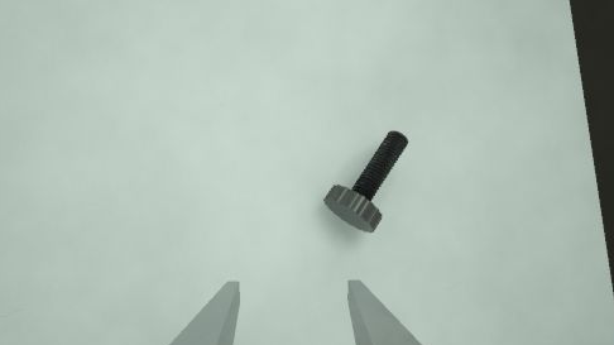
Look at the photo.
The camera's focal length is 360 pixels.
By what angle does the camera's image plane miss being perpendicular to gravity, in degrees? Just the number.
18

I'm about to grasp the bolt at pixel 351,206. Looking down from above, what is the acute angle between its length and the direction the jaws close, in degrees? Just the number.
53

